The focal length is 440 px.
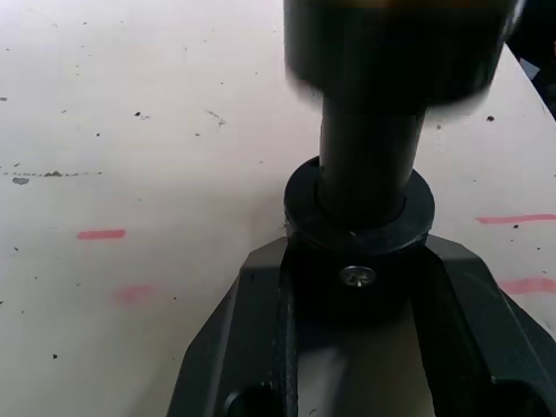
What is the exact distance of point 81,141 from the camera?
0.445ft

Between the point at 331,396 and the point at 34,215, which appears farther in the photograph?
the point at 34,215

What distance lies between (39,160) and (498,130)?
0.463ft

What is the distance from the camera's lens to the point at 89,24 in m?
0.181

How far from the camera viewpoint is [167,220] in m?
0.115

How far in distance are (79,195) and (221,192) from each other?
3.8cm

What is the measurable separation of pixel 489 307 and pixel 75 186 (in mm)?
107

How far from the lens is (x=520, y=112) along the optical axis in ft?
0.485

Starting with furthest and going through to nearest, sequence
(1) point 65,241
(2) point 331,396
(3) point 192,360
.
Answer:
(1) point 65,241 > (2) point 331,396 > (3) point 192,360

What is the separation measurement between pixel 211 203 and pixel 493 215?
0.076m

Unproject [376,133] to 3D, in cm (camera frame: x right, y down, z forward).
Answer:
(1.5, -1.1, 6.6)

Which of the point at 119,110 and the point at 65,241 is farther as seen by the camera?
the point at 119,110

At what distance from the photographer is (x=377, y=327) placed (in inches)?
3.73

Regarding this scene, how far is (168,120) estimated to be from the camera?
14.2 cm

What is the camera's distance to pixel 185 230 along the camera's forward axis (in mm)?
113

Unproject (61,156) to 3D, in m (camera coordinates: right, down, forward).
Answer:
(-0.062, -0.015, 0.132)

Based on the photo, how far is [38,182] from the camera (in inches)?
4.93

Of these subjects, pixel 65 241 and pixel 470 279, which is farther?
pixel 65 241

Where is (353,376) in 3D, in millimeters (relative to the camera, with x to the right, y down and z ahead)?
(15, 34, 90)

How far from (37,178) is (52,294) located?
0.130 feet

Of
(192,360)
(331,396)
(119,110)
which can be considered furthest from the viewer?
(119,110)

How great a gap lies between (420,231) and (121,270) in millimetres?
69

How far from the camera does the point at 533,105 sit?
0.493 feet
